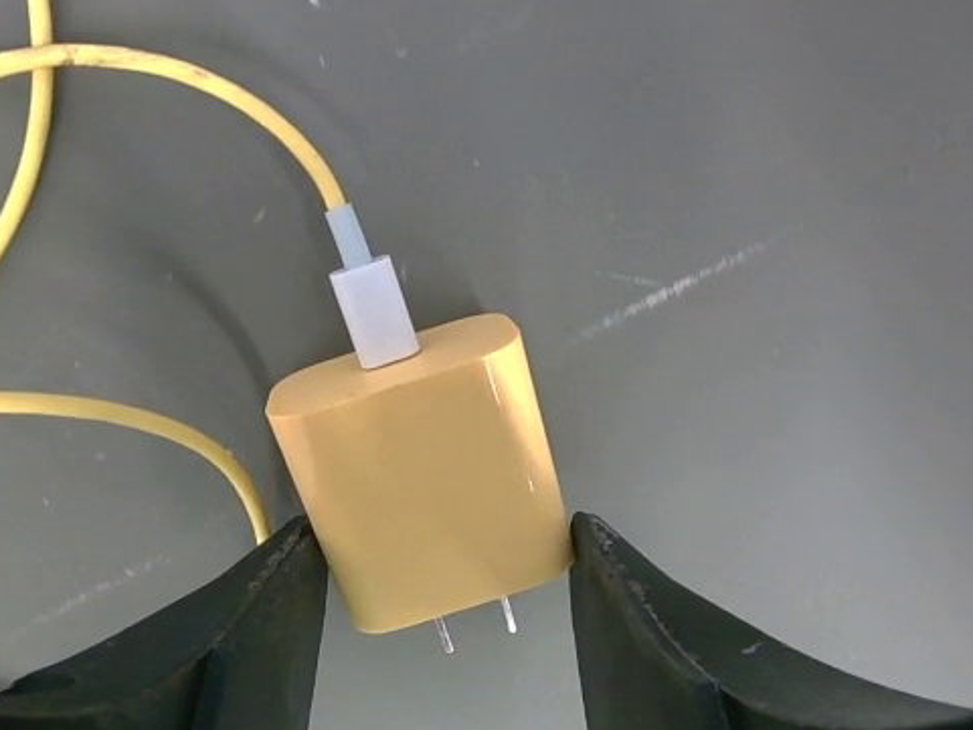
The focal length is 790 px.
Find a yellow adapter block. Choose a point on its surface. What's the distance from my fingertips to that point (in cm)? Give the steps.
Where the fingertips would meet: pixel (446, 536), depth ≈ 14.9 cm
Yellow adapter block: pixel (419, 458), depth ≈ 12.5 cm
Forward = object depth − fingertip depth = 12.5 − 14.9 = -2.4 cm
Right of the fingertips ≈ -0.4 cm
Down from the fingertips ≈ -1.5 cm
Distance = √(forward² + right² + down²) = √((-2.4)² + (-0.4)² + (-1.5)²) = 2.9 cm
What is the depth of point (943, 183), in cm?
14.3
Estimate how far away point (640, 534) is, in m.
0.162
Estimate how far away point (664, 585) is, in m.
0.106
